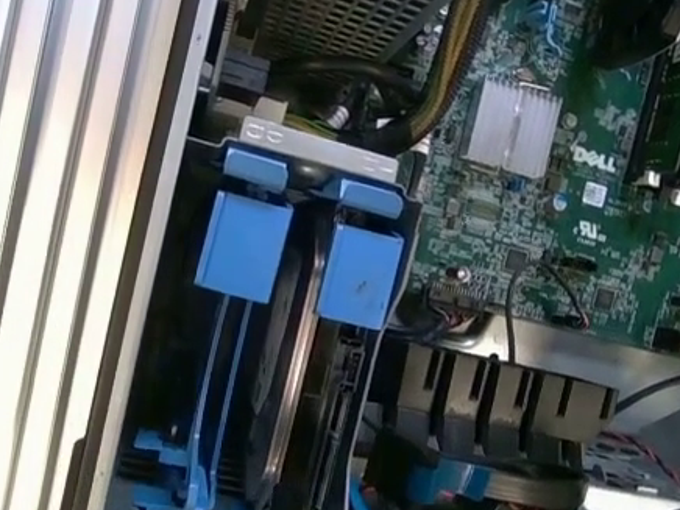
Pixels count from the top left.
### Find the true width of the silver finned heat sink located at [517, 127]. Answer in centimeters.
I'd estimate 4.7 cm.

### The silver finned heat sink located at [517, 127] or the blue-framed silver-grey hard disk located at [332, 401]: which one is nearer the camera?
The blue-framed silver-grey hard disk is closest.

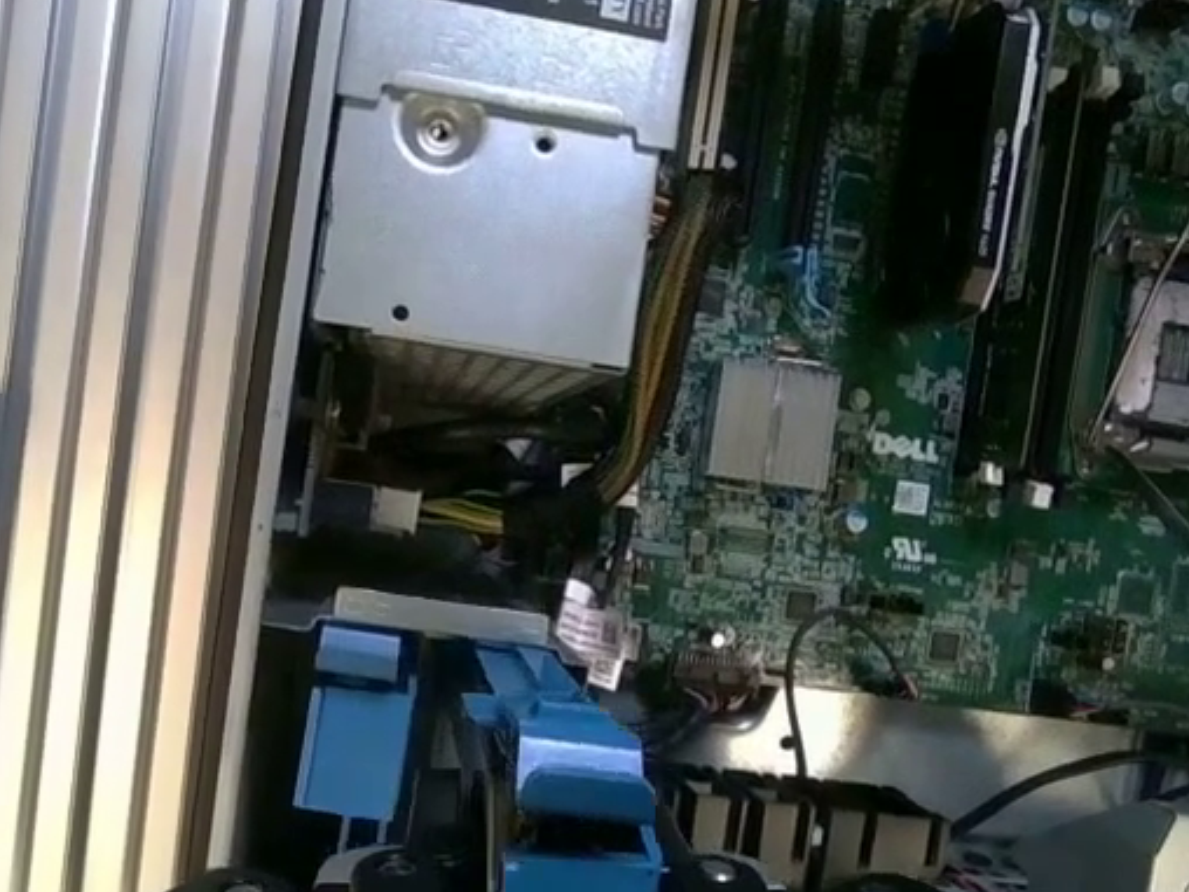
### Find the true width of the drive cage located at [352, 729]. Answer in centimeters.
I'd estimate 2.2 cm.

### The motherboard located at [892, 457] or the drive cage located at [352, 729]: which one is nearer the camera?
The drive cage is closest.

